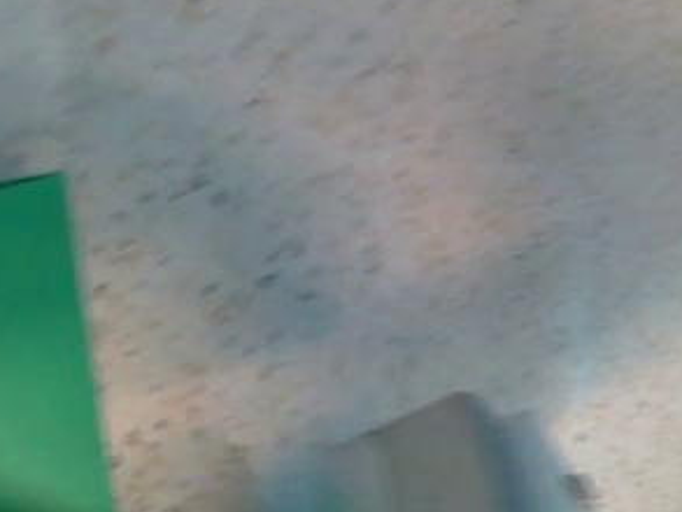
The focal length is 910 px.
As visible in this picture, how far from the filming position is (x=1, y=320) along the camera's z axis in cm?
13.9

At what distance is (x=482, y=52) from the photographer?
0.23 metres

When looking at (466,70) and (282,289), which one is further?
(466,70)

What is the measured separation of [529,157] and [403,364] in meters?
0.07

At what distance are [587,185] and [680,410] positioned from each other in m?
0.14

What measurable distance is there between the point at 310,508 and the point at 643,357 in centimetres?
18.1

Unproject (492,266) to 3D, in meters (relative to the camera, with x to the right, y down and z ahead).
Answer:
(0.041, 0.003, 0.245)

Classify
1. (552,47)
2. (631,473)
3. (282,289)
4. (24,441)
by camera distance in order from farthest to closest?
1. (631,473)
2. (552,47)
3. (282,289)
4. (24,441)

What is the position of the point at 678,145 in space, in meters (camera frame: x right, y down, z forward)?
(0.126, -0.041, 0.334)

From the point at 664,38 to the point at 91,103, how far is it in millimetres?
229

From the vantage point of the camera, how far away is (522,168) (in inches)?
9.85

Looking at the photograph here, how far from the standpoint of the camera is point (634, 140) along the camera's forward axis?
30.3 centimetres

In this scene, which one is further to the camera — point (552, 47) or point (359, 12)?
point (552, 47)

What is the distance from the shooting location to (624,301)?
314 mm

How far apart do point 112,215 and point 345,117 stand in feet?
0.20

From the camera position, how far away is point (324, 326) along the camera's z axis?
0.20 metres

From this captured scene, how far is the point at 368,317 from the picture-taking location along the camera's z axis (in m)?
0.21

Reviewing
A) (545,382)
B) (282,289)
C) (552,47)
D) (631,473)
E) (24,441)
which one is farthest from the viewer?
(631,473)

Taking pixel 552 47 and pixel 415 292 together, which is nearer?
pixel 415 292

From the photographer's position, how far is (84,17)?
146 mm

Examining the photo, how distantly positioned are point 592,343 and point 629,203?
5.0 centimetres

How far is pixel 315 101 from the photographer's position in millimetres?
186

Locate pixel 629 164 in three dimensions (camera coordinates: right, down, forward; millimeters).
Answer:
(97, -31, 302)
